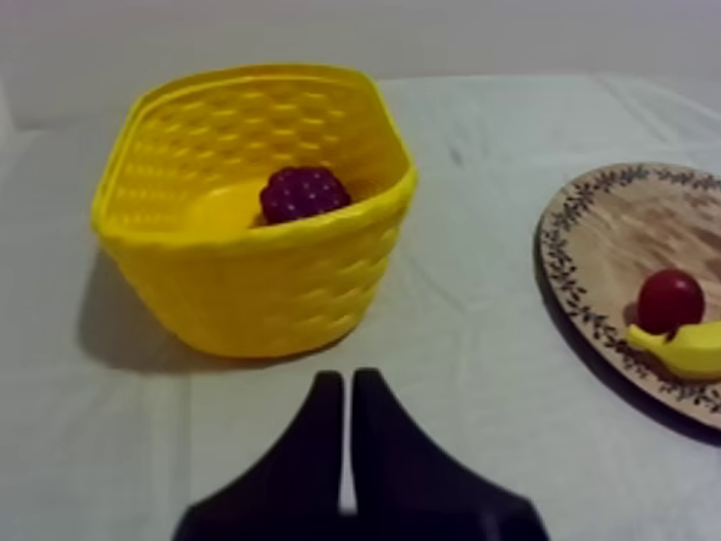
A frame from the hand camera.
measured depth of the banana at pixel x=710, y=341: 309 mm
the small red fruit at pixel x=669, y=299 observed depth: 336 mm
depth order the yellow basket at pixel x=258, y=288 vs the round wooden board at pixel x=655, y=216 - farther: the round wooden board
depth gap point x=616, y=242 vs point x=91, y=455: 140 mm
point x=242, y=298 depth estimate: 301 mm
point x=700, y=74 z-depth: 734 mm
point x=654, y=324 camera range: 344 mm
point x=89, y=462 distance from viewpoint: 296 mm
